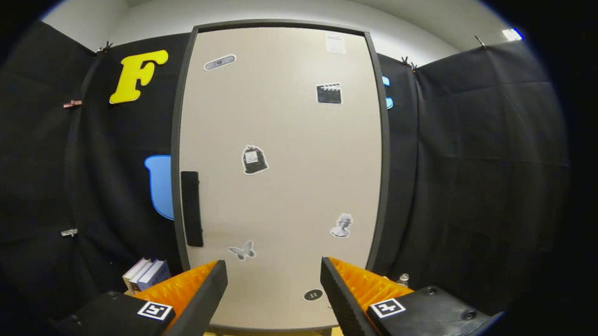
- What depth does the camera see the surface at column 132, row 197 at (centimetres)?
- ~61.4 cm
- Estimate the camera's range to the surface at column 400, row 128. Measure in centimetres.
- ~92.6 cm
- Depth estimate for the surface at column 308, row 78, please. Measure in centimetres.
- ~31.6 cm
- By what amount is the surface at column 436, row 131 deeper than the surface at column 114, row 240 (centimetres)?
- ~29.4 cm
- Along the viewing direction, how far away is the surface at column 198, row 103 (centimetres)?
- ~29.6 cm
